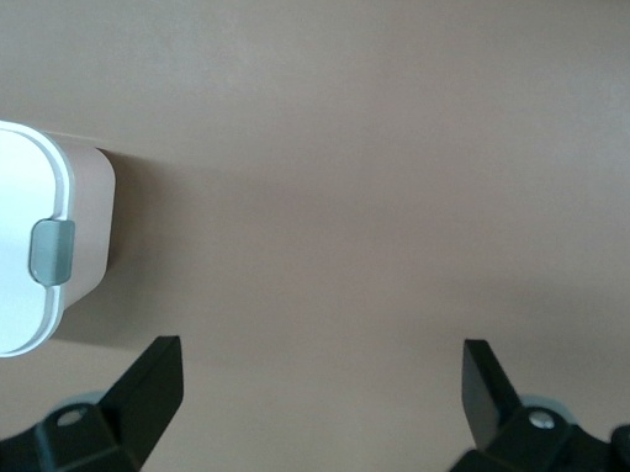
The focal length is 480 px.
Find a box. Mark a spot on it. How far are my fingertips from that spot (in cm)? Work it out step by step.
Where the fingertips would meet: pixel (327, 351), depth ≈ 16.4 cm
Box: pixel (37, 194), depth ≈ 45.8 cm
Forward = object depth - fingertip depth = 45.8 - 16.4 = 29.4 cm
Right of the fingertips ≈ -30.1 cm
Down from the fingertips ≈ -4.4 cm
Total distance = sqrt(forward^2 + right^2 + down^2) = sqrt(29.4^2 + (-30.1)^2 + (-4.4)^2) = 42.3 cm
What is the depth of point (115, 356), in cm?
62.7
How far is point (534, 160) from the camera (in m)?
0.594
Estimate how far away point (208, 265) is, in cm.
61.4
